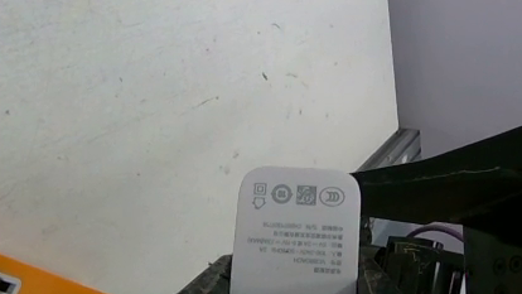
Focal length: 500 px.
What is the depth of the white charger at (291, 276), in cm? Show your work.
Physical size ≈ 3.2 cm
Edges: (231, 273), (356, 280)
Apparent size = √((356 − 231)² + (280 − 273)²) = 125 px
Depth = focal length × physical size / apparent size = 500 × 3.2 / 125 = 12.8 cm
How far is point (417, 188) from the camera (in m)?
0.16
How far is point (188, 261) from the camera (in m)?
0.36
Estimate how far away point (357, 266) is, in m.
0.13
